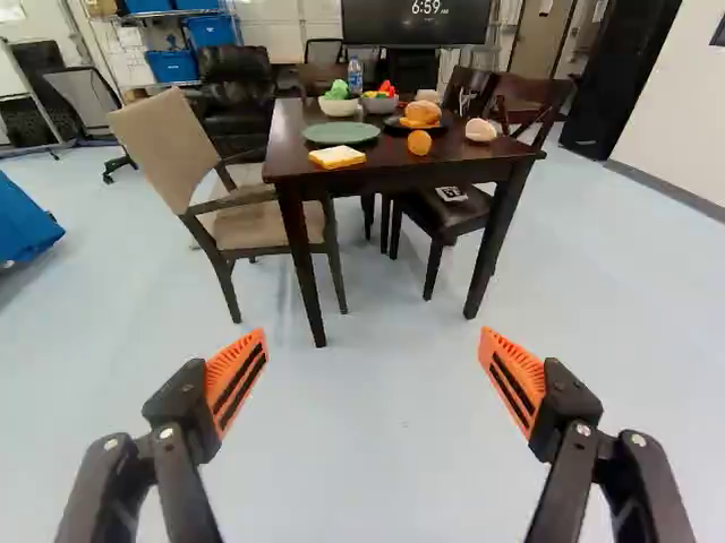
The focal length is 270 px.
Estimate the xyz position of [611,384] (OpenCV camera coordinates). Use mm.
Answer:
(915, 367, 1028)

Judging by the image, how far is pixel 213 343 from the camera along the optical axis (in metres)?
1.13

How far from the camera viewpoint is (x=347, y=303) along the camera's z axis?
4.268ft

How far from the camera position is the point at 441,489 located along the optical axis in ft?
2.56

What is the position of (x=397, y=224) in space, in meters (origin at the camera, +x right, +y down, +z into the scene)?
(0.123, -0.343, 1.444)

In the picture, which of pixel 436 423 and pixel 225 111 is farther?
pixel 225 111

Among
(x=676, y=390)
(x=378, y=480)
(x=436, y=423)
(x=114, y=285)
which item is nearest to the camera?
(x=378, y=480)

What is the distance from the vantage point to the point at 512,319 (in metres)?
1.25

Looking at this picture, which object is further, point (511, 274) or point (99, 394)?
point (511, 274)

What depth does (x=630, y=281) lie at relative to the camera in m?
1.47

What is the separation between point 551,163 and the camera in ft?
9.49

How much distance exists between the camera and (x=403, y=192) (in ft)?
4.06

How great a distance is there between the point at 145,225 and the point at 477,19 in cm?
385.9

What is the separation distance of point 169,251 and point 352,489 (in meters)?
1.64

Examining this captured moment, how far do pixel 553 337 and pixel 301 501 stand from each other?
1.15 meters

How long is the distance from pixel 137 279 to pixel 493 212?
5.770ft

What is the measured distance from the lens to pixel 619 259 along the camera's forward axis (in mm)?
1618

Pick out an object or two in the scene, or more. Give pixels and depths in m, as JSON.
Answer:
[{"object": "dark table", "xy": [395, 174], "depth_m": 0.700}, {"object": "orange fruit", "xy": [418, 144], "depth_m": 0.723}, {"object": "yellow-and-white block", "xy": [337, 157], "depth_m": 0.666}, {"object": "dark plate", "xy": [395, 122], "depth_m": 0.988}, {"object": "green plate", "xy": [340, 134], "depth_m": 0.869}, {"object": "beige armchair", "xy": [255, 214], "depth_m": 1.034}]
